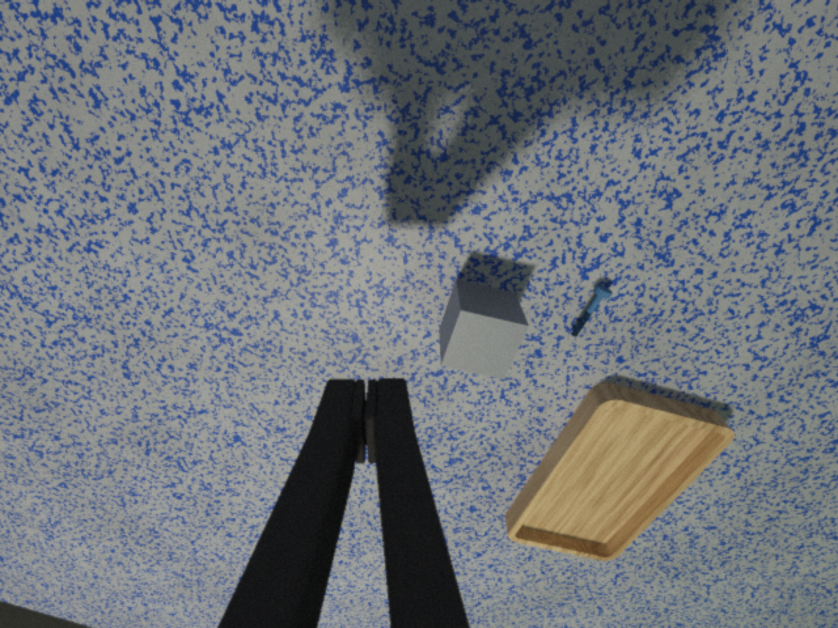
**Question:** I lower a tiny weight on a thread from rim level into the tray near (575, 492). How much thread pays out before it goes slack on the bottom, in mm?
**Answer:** 8 mm

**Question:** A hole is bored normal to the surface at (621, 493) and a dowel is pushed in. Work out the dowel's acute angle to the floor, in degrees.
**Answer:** 90°

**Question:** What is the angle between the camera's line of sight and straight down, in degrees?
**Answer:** 31°

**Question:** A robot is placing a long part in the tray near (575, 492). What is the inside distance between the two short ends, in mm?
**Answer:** 112 mm

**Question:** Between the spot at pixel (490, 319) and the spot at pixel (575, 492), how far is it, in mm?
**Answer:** 146 mm

